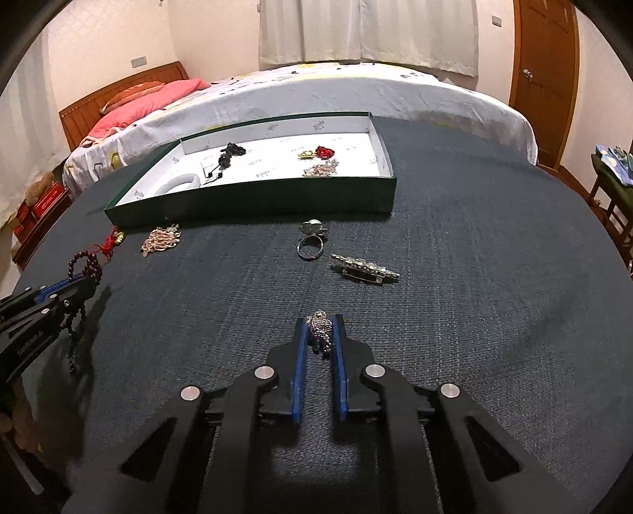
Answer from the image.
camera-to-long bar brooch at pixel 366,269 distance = 148 millimetres
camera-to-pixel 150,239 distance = 196 millimetres
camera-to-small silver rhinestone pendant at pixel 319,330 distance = 124 millimetres
